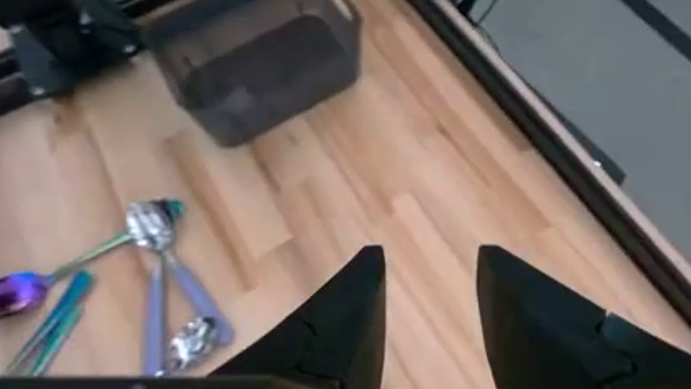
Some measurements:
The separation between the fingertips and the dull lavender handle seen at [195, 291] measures 43.5 centimetres.
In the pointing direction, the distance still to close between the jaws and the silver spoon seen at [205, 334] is 29.5 centimetres.
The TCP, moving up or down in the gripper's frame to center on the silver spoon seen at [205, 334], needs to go 24.3 centimetres down.
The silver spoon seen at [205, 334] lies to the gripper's left.
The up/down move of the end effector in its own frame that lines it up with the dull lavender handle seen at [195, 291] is 21.9 centimetres down.
